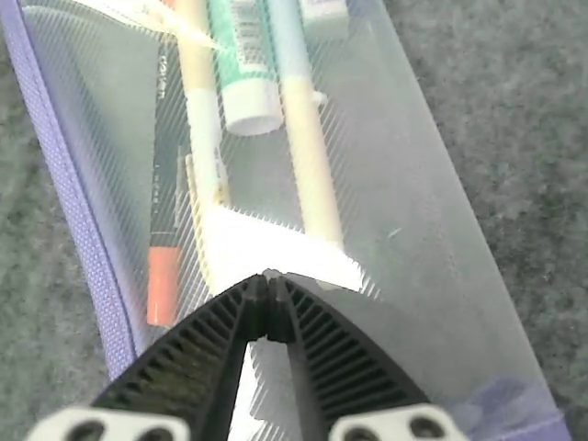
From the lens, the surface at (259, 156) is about 0.153 meters away.
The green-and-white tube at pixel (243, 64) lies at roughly 0.158 meters from the camera.
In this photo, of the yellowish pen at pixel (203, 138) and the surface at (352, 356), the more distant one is the yellowish pen at pixel (203, 138).
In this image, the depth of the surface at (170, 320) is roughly 0.143 meters.
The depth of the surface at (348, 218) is 0.148 meters.
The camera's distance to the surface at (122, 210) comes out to 0.151 meters.
